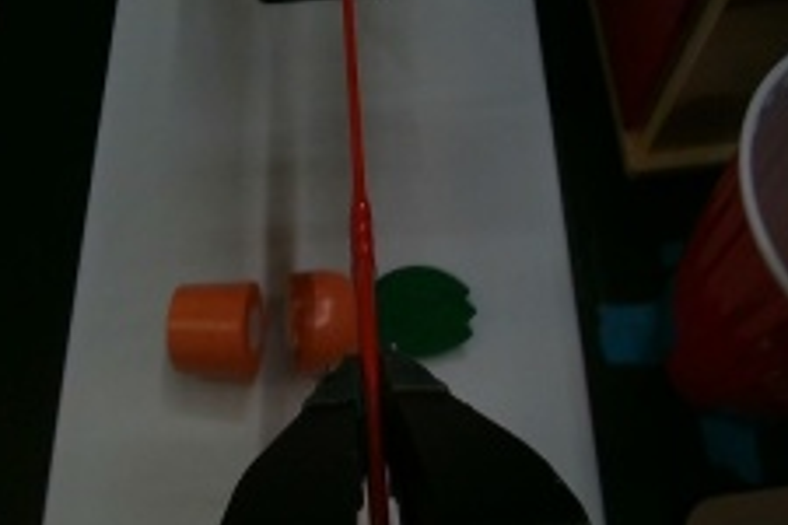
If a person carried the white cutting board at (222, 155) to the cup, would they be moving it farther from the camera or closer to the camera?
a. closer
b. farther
a. closer
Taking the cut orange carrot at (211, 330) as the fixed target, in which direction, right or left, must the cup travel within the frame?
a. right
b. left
b. left
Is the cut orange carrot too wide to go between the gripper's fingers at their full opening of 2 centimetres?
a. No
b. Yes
b. Yes
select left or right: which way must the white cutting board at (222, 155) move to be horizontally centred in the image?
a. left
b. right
b. right
